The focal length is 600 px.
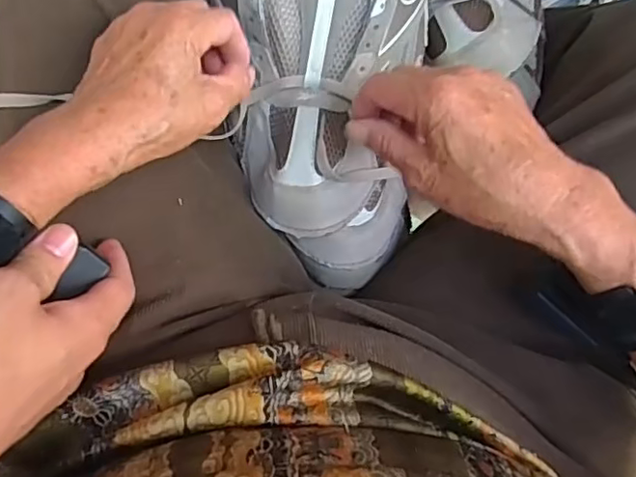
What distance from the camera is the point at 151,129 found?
28.8 centimetres

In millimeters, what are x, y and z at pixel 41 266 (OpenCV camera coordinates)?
(-129, 13, 271)

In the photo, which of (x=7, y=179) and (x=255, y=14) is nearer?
(x=7, y=179)

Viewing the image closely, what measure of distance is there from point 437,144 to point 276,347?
0.435ft

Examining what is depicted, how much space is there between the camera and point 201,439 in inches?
10.99

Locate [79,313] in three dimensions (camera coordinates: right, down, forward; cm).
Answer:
(-10.7, 3.3, 26.3)

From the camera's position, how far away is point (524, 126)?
0.310 m

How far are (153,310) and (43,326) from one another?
0.402ft

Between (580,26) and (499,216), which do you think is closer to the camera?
(499,216)

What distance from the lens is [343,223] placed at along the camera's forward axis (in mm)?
405

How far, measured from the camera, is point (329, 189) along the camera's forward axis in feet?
1.288

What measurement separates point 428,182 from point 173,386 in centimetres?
17.0

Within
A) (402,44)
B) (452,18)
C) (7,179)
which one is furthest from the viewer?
(452,18)

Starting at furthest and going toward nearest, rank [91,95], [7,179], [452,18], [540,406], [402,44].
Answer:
[452,18]
[402,44]
[540,406]
[91,95]
[7,179]

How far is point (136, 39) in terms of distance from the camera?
0.294 meters

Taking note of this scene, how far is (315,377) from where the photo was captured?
0.981ft

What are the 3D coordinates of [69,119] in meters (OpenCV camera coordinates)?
(-0.120, -0.057, 0.278)

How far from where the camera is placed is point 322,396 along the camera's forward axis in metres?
0.305

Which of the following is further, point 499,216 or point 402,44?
point 402,44

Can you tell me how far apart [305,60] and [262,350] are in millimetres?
192

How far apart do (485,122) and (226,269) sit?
7.05 inches

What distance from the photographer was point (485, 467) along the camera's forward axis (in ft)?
0.932

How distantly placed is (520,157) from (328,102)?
14.4 centimetres
